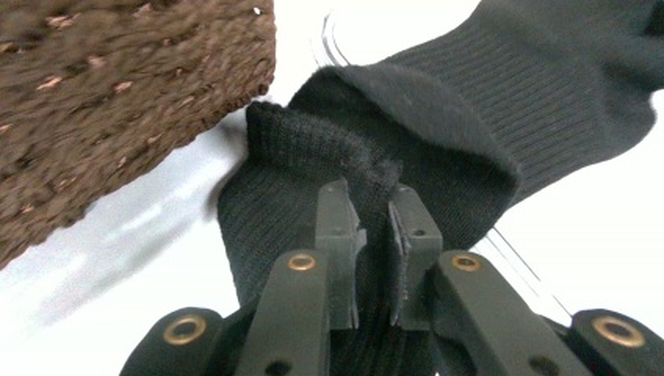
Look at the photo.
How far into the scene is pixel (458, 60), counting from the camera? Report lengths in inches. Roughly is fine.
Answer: 5
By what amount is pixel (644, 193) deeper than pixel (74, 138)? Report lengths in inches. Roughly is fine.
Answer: 2
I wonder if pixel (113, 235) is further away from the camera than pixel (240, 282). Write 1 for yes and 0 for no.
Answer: 1
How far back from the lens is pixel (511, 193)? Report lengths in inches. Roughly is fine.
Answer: 4
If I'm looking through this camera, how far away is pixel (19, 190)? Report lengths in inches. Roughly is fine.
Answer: 3
